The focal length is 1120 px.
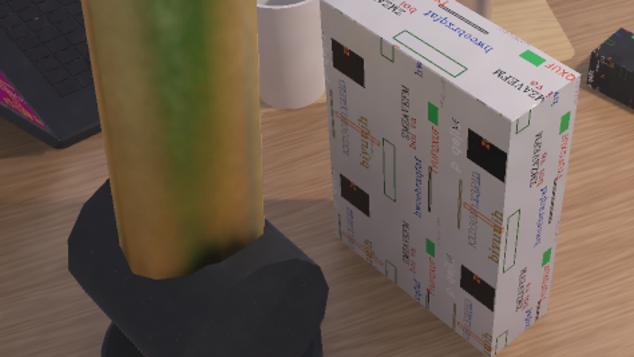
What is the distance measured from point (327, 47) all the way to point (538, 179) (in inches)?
6.16

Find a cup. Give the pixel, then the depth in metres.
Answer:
[290,26], 0.864 metres

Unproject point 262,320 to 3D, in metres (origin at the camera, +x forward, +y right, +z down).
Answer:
(0.644, -0.031, 0.081)

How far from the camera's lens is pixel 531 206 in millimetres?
664

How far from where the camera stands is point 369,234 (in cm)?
78.7

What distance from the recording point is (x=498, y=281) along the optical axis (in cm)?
68.7

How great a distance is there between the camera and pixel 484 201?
2.141ft

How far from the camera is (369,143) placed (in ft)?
2.371

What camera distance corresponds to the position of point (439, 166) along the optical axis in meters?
0.672

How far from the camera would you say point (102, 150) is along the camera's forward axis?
0.914 metres

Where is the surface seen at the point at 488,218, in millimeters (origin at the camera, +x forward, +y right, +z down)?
(658, 101, 24)

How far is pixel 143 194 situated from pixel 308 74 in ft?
1.137

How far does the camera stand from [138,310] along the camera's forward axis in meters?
0.635
